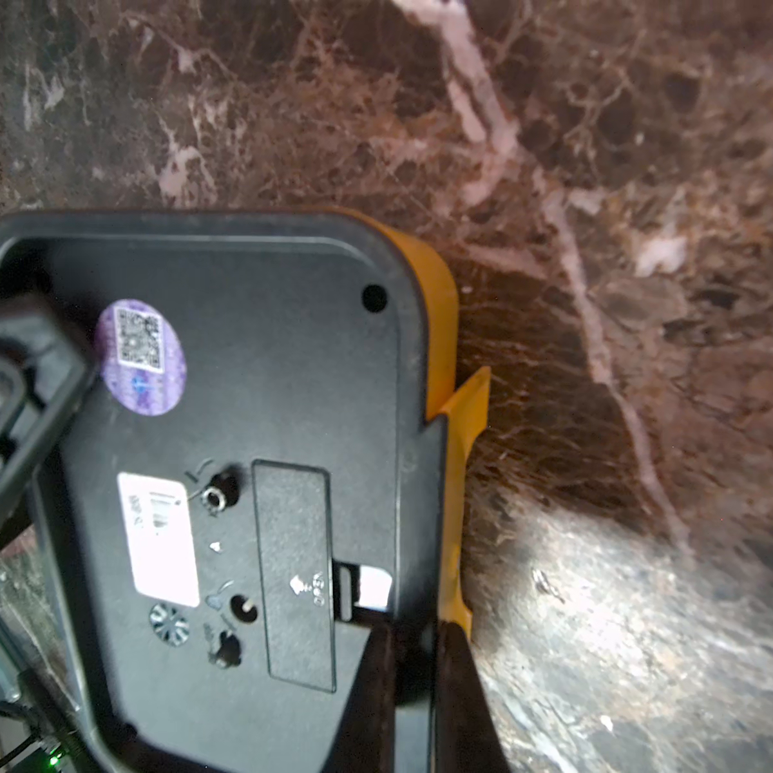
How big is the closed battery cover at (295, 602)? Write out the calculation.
Actual size ≈ 5.4 cm
Endpoints: (290, 464), (298, 683)
Size in pixels = √((298 - 290)² + (683 - 464)²) = 219 px
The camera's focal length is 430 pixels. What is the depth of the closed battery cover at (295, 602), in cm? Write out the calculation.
Depth = focal length × actual size / size in pixels = 430 × 5.4 / 219 = 10.6 cm
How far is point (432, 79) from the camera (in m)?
0.103
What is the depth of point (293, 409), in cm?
9.2
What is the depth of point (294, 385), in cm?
9.0
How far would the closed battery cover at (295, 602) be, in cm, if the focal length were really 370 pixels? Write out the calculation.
Depth = focal length × actual size / size in pixels = 370 × 5.4 / 219 = 9.1 cm
